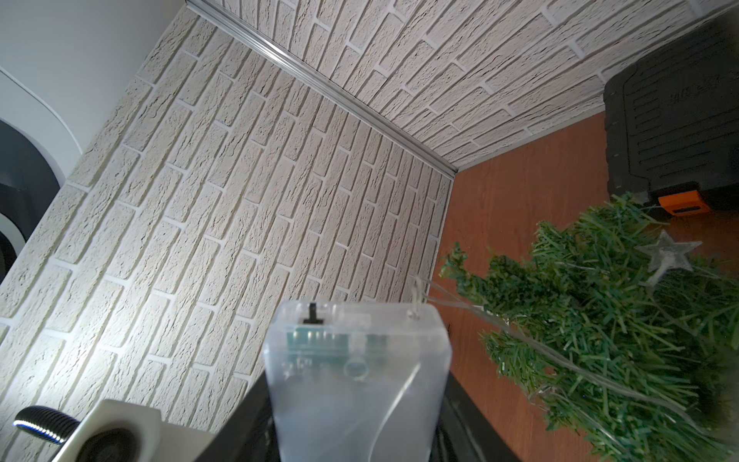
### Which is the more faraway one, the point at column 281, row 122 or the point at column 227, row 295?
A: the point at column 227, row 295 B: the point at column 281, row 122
B

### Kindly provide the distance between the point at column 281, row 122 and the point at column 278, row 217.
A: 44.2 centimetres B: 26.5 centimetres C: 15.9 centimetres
B

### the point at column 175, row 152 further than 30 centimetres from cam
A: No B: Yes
B

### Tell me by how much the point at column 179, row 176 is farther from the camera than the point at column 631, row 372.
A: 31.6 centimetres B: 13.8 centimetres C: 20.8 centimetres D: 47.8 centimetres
D

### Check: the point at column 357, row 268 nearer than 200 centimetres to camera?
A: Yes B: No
A

